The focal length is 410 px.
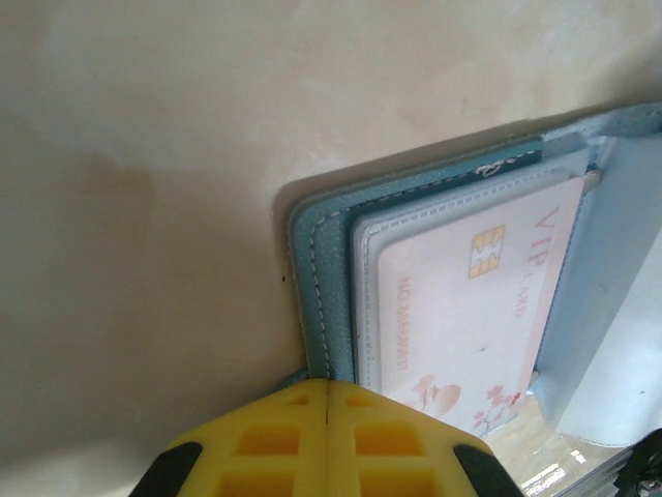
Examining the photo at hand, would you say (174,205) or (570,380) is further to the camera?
(570,380)

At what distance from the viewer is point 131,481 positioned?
0.085m

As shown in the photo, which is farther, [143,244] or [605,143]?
[605,143]

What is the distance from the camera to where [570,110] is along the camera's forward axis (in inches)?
3.58

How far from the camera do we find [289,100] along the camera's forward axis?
0.062 m

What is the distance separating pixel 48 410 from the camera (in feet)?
0.223

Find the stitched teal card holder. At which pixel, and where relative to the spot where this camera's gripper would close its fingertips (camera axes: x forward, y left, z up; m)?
(316, 281), offset (-0.018, 0.002, 0.029)

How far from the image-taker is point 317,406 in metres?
0.078

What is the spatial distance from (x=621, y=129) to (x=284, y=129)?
0.275 feet

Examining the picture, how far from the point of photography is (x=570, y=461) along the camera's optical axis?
22.9cm

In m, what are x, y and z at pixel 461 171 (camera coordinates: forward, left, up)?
(0.079, -0.027, 0.016)

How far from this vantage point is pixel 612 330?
0.351ft

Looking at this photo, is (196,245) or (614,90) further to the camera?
(614,90)

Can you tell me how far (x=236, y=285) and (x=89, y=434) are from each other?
3.9 centimetres

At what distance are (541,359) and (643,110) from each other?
0.078 metres

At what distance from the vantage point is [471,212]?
0.261ft

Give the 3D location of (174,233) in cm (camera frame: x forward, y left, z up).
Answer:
(6.4, 2.3, 0.3)
